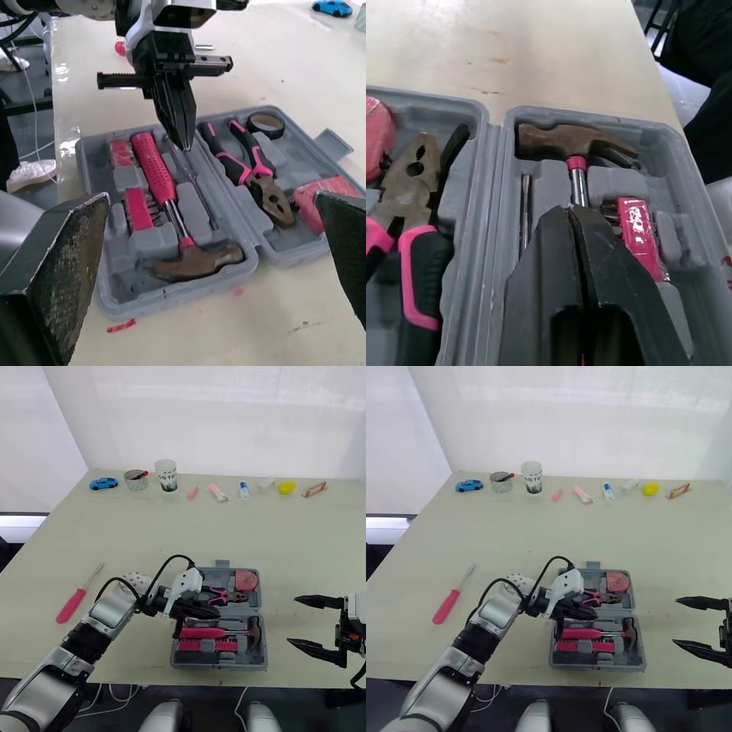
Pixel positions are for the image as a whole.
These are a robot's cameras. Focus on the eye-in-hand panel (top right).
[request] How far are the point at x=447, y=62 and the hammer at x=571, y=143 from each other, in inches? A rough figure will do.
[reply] 5in
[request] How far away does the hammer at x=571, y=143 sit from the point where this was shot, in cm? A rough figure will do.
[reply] 18cm
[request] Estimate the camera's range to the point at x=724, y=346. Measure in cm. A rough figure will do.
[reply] 13cm
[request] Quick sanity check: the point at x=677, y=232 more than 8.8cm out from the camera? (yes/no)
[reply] yes
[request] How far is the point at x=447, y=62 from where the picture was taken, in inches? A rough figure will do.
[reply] 9in
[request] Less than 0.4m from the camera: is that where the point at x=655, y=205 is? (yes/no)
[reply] yes
